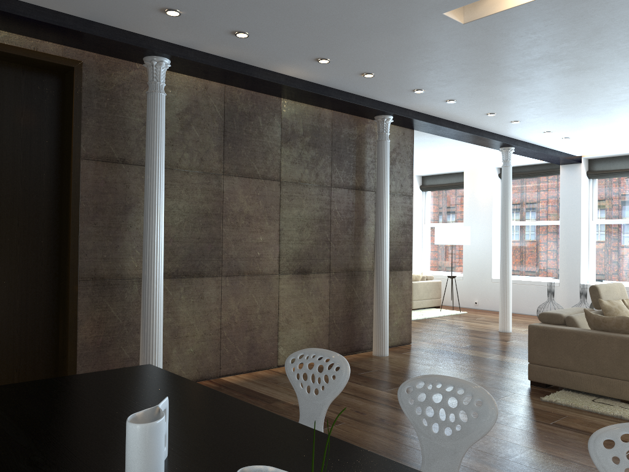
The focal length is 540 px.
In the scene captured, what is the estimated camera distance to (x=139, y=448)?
1.30 meters

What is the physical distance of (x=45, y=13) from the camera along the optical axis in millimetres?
3904

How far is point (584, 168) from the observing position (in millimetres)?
10087

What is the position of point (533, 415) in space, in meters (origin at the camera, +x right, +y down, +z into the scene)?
(1.73, 1.42, 4.31)

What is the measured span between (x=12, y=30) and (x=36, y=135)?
0.82 m

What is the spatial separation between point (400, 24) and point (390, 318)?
4012 mm

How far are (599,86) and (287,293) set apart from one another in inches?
153

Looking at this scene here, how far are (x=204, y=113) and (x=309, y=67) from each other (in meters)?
1.10

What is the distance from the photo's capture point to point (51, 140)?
4.56m

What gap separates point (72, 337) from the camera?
175 inches

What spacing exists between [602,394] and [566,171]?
253 inches

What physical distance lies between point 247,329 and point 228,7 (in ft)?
10.2

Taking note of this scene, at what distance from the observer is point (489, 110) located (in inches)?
263

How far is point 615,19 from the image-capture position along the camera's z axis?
156 inches

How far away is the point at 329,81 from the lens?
5.57 m

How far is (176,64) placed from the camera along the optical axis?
188 inches

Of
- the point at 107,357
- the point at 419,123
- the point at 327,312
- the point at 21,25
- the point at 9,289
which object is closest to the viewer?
the point at 21,25

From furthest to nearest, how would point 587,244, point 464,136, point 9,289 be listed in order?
1. point 587,244
2. point 464,136
3. point 9,289

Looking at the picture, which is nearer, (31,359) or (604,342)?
(31,359)

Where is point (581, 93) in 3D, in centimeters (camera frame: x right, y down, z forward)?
(288, -153, 587)

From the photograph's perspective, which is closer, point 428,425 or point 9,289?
point 428,425

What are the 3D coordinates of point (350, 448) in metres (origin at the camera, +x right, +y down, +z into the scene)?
(0.11, 0.63, 1.61)
